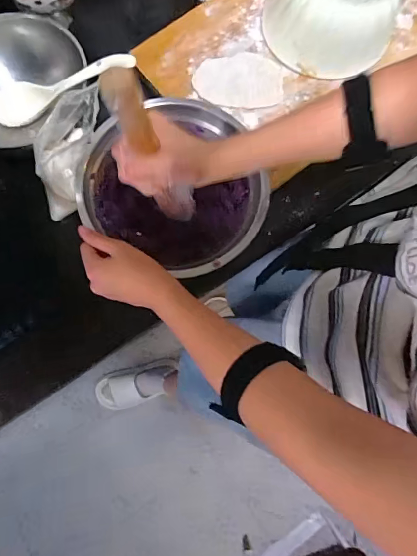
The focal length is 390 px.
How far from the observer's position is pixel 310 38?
21.61 inches

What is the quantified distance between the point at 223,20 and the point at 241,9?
0.114 ft

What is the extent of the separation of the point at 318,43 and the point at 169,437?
114.9cm

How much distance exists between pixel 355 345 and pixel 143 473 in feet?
3.630

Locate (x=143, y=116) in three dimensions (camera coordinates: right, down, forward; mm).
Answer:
(-51, -124, 282)

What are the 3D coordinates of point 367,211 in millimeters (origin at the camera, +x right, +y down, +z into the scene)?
(163, -73, 443)

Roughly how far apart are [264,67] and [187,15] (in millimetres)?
147

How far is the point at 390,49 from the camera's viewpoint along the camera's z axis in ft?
2.075

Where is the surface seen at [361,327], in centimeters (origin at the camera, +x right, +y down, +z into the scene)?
(13.3, 4.3, 38.2)

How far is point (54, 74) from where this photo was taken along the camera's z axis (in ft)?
1.577

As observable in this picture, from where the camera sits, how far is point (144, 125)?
11.47 inches

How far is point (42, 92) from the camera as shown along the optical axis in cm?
49.1

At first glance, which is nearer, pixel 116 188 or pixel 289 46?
pixel 116 188

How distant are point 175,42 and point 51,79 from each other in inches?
7.80

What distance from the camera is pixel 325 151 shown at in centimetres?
37.9

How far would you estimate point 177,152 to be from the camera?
342mm

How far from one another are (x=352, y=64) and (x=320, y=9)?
95mm

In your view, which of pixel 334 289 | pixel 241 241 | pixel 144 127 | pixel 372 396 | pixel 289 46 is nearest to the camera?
pixel 144 127

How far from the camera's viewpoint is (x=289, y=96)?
570 millimetres

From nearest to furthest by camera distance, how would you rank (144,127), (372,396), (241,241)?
(144,127), (372,396), (241,241)

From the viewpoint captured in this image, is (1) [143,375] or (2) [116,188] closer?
(2) [116,188]

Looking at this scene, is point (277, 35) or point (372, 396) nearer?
point (372, 396)

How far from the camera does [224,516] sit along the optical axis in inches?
48.47
